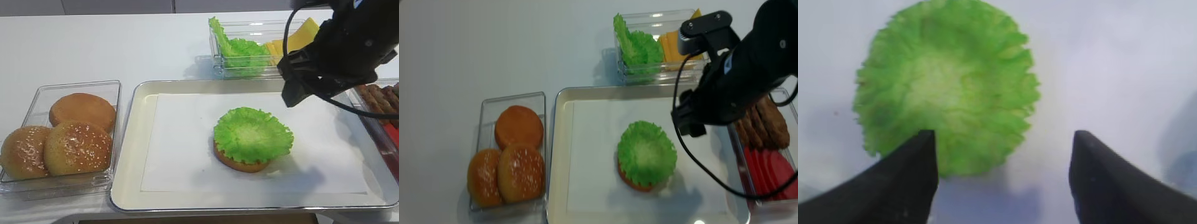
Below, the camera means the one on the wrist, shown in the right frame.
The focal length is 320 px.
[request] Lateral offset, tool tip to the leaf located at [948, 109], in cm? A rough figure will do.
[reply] left 3 cm
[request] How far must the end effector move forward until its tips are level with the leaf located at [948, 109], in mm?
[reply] ~77 mm
